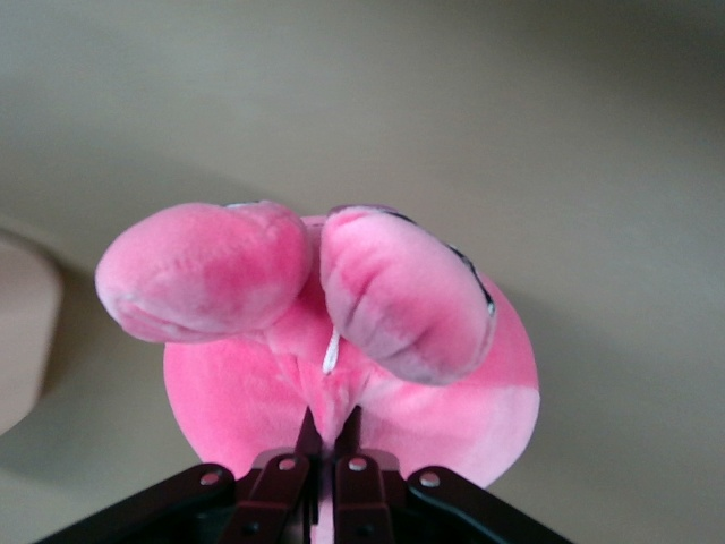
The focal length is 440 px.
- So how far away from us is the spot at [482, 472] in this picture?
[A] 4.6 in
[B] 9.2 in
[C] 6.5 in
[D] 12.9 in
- C
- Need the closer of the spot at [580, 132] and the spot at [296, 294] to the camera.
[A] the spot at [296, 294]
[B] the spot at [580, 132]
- A
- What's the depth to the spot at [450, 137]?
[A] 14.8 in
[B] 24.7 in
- A
